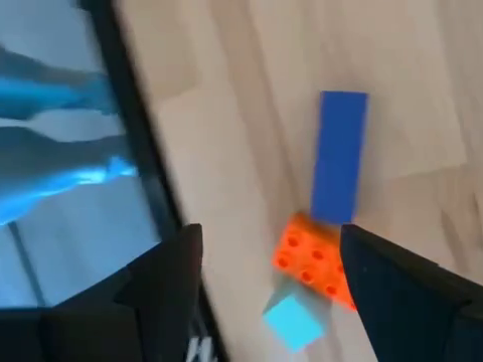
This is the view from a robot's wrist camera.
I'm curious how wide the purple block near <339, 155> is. 24 millimetres, roughly.
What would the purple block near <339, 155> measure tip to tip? Looks like 72 millimetres.
